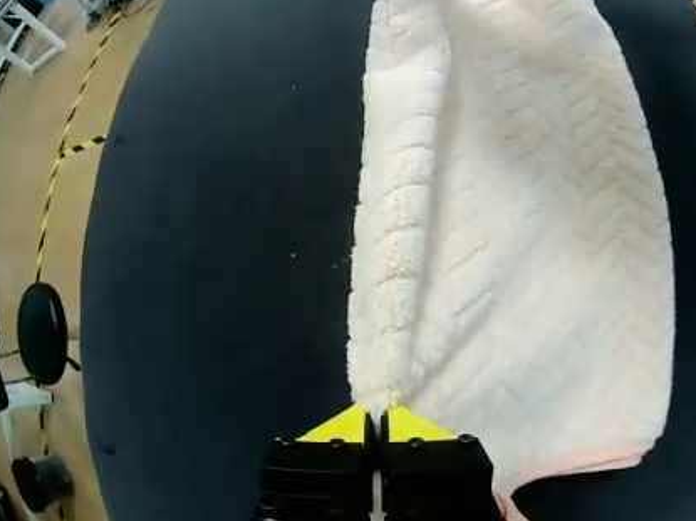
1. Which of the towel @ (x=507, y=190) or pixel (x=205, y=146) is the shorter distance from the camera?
towel @ (x=507, y=190)
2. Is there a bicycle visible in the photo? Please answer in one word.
No
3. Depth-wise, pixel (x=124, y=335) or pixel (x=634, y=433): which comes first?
pixel (x=634, y=433)
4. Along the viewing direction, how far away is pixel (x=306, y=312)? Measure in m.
0.206
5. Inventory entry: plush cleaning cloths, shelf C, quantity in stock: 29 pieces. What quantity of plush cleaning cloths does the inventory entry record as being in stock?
The inventory entry records 29 pieces in stock.
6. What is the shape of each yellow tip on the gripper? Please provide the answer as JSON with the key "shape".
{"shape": "triangular"}
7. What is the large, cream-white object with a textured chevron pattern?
It appears to be a towel or a similar piece of plush fabric.
